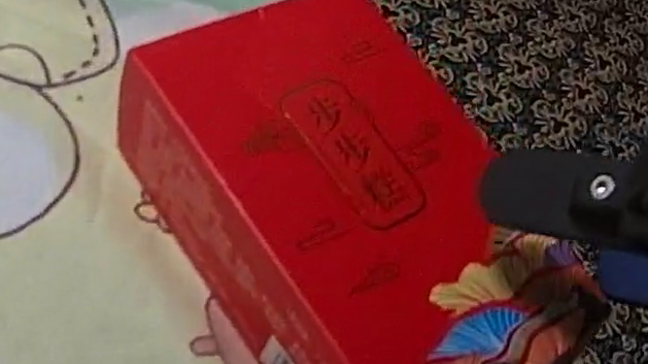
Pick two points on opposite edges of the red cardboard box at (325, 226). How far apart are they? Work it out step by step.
Actual span ≈ 8.3 cm
Edges: (218, 300), (473, 127)
Span in pixels = √((473 - 218)² + (300 - 127)²) = 308 px
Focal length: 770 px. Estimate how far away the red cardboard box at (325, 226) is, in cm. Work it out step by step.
Depth = focal length · actual span / span in pixels = 770 · 8.3 / 308 = 20.8 cm
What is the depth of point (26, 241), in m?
0.202
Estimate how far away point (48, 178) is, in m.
0.215
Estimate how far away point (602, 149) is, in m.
0.468
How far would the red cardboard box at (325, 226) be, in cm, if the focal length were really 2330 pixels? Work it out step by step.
Depth = focal length · actual span / span in pixels = 2330 · 8.3 / 308 = 62.8 cm
